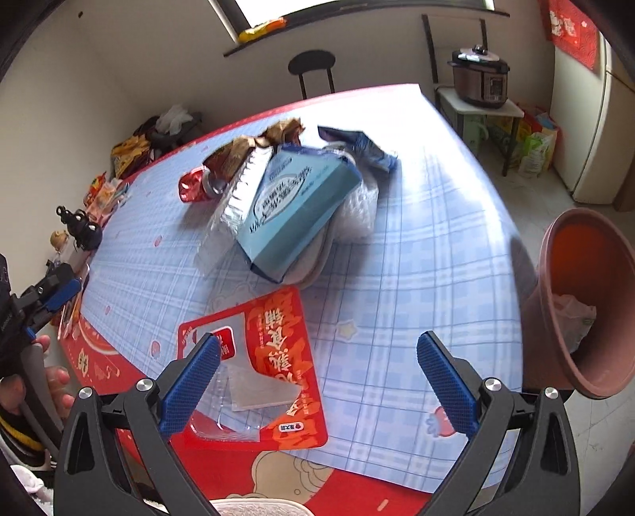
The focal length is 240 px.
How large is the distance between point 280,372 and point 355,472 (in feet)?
0.362

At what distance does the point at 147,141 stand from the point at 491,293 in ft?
5.229

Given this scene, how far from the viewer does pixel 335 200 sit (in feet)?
0.633

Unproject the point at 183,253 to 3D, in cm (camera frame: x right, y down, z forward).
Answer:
(-21.9, -1.8, 36.2)

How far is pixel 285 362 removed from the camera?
168mm

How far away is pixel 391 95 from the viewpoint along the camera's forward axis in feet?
1.310

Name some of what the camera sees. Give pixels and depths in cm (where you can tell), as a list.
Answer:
- fridge [587, 118]
- red snack bag [277, 357]: 17.2 cm
- blue box [298, 206]: 19.4 cm
- brown bin [587, 301]
- cooker [482, 77]

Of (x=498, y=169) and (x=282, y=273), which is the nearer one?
(x=282, y=273)

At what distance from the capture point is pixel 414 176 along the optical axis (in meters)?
0.266

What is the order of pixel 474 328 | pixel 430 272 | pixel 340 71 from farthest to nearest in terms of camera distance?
pixel 340 71, pixel 430 272, pixel 474 328

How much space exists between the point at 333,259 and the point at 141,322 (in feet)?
1.092

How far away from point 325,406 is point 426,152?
31.1cm

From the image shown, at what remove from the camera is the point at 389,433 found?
0.149m

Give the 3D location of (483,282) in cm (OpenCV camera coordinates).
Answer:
(12.9, 1.4, 15.6)

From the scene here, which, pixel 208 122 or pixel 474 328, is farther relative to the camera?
pixel 208 122

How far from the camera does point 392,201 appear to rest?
0.868ft

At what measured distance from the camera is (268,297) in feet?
0.656

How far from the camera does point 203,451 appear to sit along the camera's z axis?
0.625 feet
